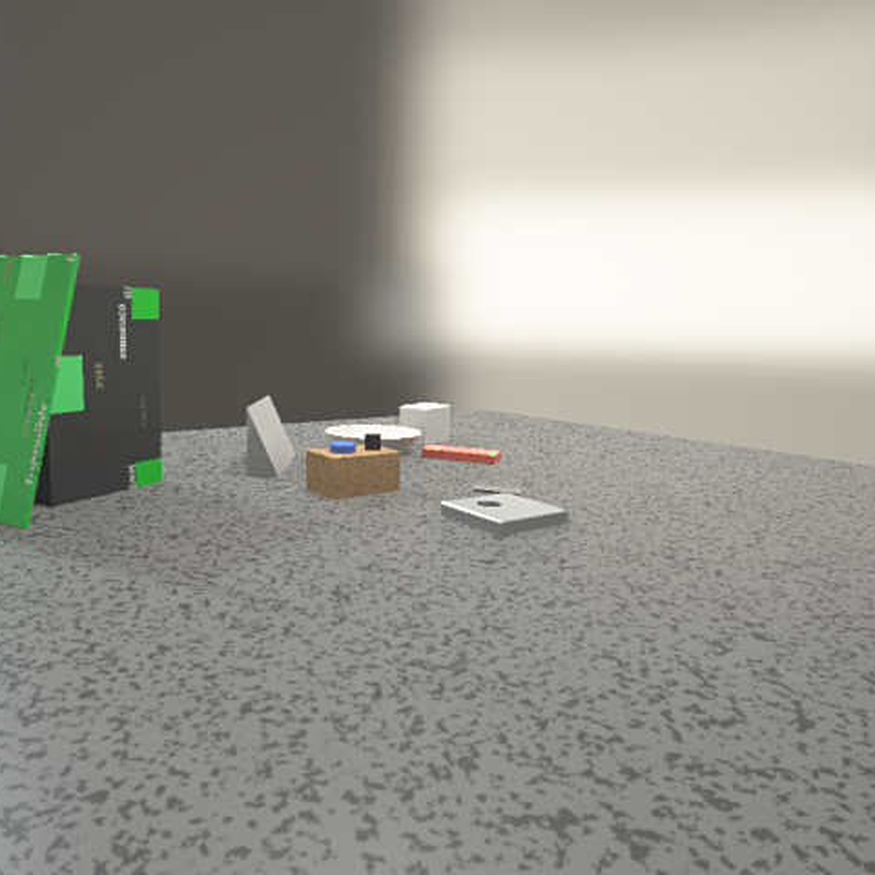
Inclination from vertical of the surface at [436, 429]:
0 deg
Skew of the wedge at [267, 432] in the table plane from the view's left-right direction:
86 deg
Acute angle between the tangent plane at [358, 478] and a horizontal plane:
90 deg
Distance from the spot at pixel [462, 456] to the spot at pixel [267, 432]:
0.193 metres
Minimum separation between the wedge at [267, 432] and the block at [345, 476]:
0.050 metres
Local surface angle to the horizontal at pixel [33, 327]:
75 deg
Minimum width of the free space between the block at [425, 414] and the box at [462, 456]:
0.049 metres
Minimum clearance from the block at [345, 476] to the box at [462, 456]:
0.129 metres
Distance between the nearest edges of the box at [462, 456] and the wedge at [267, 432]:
0.126 metres
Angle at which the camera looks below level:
8 deg
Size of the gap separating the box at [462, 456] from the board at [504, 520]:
0.160 metres
